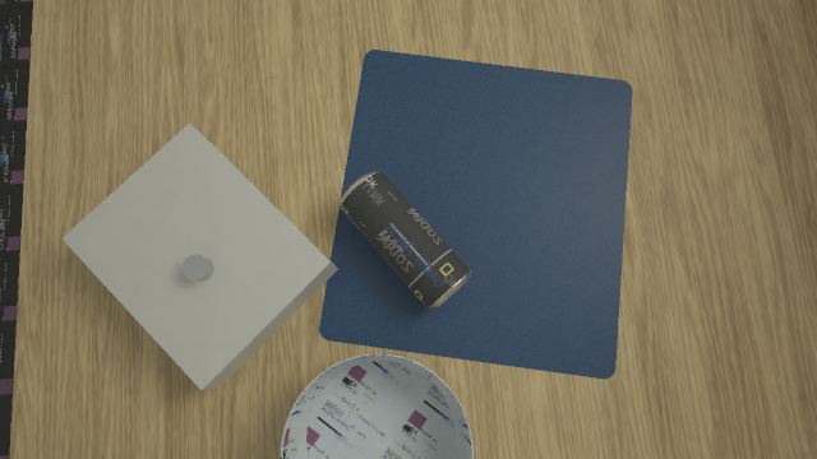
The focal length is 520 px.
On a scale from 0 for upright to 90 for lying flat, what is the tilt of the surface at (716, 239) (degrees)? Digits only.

90

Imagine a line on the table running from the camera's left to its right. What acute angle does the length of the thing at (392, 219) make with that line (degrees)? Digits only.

49

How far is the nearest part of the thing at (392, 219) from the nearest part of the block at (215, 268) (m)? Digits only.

0.039

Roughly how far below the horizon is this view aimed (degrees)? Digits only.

79

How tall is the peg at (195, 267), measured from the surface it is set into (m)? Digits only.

0.013

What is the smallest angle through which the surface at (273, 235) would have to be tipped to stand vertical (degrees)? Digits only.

90

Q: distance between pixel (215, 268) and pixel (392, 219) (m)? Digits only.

0.161

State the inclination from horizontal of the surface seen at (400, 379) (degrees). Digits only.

0

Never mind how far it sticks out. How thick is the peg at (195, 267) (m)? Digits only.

0.022

